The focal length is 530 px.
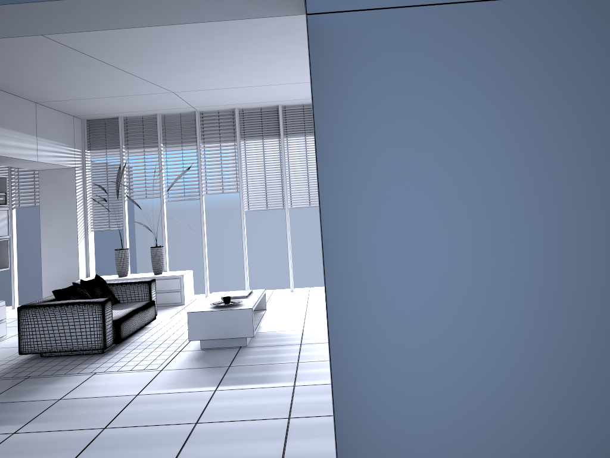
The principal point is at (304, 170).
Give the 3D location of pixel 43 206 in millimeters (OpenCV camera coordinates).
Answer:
(-4186, 576, 8395)

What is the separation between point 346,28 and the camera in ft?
7.85

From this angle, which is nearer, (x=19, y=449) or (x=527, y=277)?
(x=527, y=277)

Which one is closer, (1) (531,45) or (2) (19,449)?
(1) (531,45)

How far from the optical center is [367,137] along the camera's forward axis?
2356mm

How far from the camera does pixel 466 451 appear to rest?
88.6 inches

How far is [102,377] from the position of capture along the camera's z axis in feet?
14.9

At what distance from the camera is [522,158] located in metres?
2.33

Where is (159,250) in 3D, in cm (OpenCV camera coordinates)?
(-227, 124, 818)

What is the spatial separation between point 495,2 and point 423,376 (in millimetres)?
1692

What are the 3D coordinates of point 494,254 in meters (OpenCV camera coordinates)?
(0.83, 0.37, 2.30)

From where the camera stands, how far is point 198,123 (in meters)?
8.67

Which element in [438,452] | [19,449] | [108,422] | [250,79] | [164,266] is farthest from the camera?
[164,266]

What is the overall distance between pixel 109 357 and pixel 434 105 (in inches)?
170

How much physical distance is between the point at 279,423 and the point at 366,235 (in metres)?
1.69

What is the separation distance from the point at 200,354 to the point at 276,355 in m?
0.77

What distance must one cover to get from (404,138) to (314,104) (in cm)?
43

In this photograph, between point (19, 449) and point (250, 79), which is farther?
point (250, 79)

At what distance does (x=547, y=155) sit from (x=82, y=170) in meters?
7.92

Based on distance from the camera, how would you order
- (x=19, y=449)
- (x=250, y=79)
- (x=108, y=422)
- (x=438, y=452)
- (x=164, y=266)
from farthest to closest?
1. (x=164, y=266)
2. (x=250, y=79)
3. (x=108, y=422)
4. (x=19, y=449)
5. (x=438, y=452)

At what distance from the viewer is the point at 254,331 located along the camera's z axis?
5178 millimetres

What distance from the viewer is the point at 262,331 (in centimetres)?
586

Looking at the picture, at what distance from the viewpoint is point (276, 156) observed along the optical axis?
8.73 m
